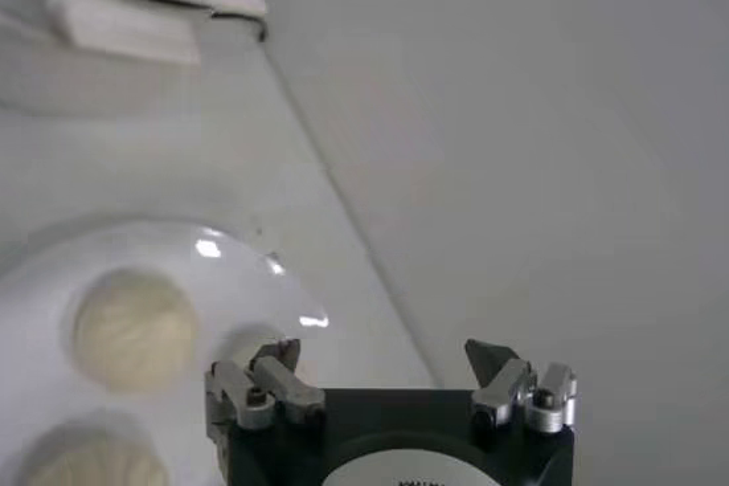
(1) I'm wondering whether the baozi at column 135, row 327 is less wide than 10 cm.
Solution: Yep.
